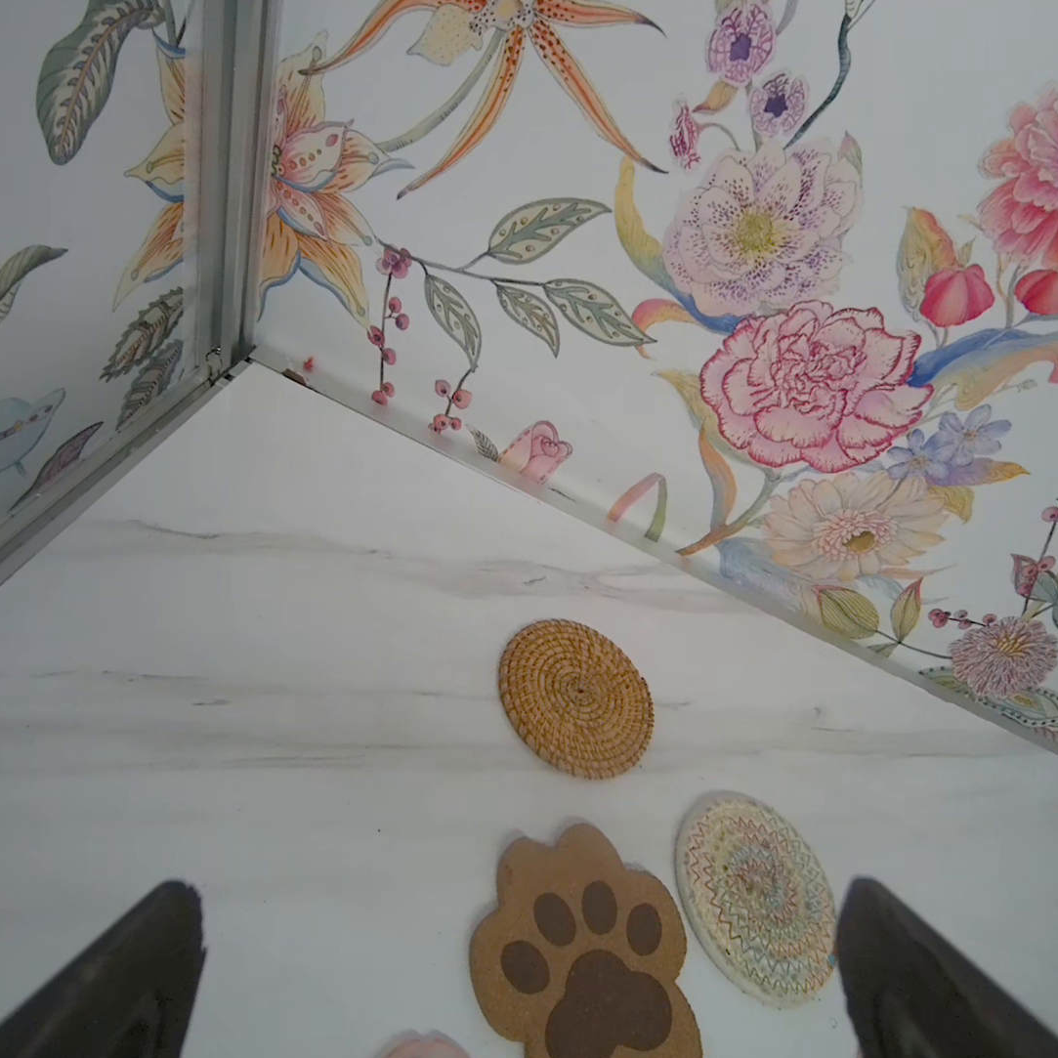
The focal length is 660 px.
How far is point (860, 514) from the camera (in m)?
0.544
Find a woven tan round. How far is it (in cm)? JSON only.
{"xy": [577, 702], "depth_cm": 42.1}
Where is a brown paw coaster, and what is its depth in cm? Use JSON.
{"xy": [577, 951], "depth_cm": 32.3}
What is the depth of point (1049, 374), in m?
0.455
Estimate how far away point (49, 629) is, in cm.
33.5
